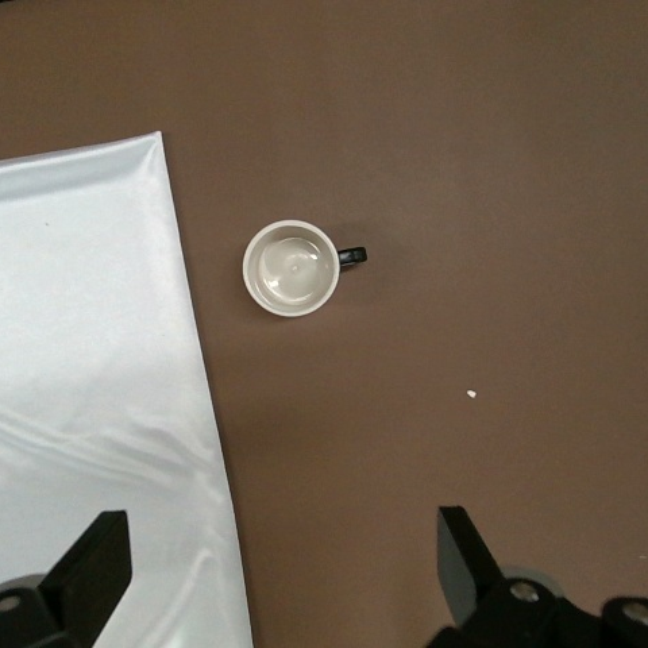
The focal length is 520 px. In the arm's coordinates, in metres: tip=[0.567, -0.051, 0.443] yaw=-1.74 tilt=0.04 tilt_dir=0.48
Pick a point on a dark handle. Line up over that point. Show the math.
Dark handle: pixel (357, 255)
Going straight down, the gripper lands at: (315, 344)
Gap right in the image ≈ 0.047 m
Gap up in the image ≈ 0.098 m
Image right, in the arm's axes = (cos(yaw), sin(yaw)) = (cos(-1.74), sin(-1.74)) = (-0.168, -0.986)
Image up, in the arm's axes = (-sin(yaw), cos(yaw)) = (0.986, -0.168)
Move = gap right · image right + gap up · image up = 0.047 · (-0.168, -0.986) + 0.098 · (0.986, -0.168) = (0.089, -0.063) m
Goal = tip + move = (0.567, -0.051) + (0.089, -0.063) = (0.656, -0.114) m
Distance to move = √(0.089² + (-0.063)²) = 0.109 m
Lined up to begin with (within 0.02 m)? 0.109 ≥ 0.02, so no
